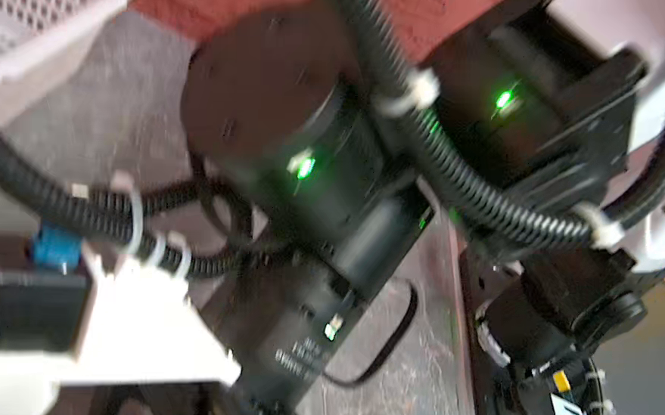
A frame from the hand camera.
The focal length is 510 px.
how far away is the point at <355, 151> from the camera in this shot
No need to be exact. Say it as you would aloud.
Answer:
seventeen centimetres
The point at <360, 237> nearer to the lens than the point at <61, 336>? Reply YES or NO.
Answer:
NO
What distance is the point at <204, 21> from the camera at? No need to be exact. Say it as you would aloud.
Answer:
sixty-seven centimetres
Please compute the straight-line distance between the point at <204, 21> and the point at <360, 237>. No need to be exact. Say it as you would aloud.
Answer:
fifty-five centimetres
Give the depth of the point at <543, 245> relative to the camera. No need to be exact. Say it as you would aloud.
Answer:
nineteen centimetres
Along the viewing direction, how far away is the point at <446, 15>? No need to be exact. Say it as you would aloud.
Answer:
sixty-three centimetres
